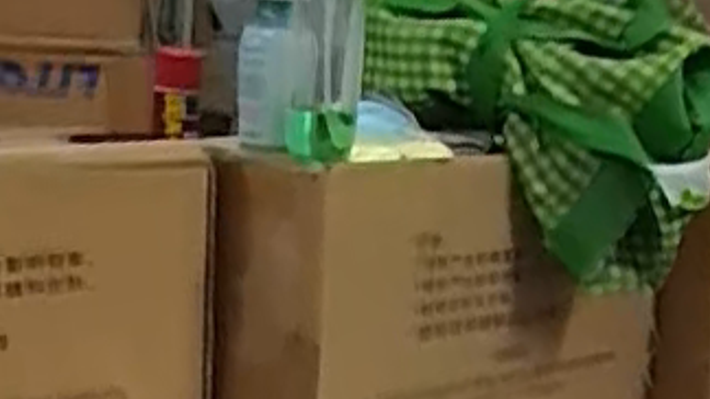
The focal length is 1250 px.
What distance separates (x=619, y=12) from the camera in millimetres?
690

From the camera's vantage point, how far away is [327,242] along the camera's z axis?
0.59m

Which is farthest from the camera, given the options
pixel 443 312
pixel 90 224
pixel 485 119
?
pixel 485 119

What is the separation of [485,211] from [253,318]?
134 mm

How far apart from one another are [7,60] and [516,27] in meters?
0.33

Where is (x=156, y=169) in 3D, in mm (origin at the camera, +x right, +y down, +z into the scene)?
(-95, -14, 593)

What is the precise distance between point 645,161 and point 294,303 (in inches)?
7.82

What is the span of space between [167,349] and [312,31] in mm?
174

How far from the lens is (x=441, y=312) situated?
0.65 meters

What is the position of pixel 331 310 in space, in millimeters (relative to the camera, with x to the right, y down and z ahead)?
(-11, 53, 598)

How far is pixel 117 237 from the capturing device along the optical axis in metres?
0.59

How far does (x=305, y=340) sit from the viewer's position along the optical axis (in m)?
0.60

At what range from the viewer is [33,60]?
2.582ft

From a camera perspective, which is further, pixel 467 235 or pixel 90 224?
pixel 467 235

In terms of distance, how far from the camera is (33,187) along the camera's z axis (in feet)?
1.83

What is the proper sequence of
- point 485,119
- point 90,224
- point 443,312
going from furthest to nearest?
point 485,119 > point 443,312 > point 90,224

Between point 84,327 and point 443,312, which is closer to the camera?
point 84,327

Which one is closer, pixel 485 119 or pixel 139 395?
pixel 139 395

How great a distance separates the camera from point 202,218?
614 mm

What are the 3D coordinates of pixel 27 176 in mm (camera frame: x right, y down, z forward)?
(-148, -10, 557)

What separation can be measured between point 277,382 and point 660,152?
22.9cm

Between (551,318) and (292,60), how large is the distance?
0.692 ft

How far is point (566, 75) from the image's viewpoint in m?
0.66
